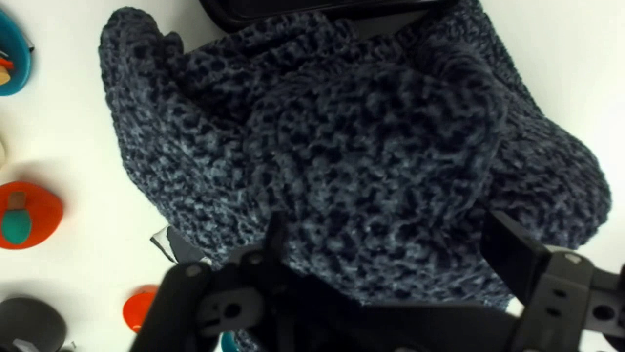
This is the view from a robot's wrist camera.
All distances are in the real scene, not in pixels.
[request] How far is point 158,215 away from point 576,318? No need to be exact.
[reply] 18 inches
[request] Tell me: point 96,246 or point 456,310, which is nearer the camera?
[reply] point 456,310
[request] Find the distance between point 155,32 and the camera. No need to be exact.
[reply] 11 inches
